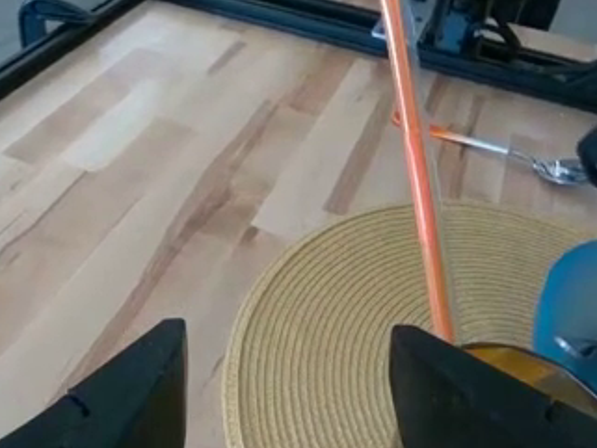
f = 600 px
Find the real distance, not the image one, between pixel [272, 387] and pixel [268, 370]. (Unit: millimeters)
12 mm.

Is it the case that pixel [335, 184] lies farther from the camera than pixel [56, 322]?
Yes.

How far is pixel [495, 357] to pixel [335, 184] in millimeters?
278 mm.

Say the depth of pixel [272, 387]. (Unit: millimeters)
355 mm.

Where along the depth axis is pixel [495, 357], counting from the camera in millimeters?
254 mm.

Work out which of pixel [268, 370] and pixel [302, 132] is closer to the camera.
Pixel [268, 370].

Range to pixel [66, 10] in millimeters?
618 mm.

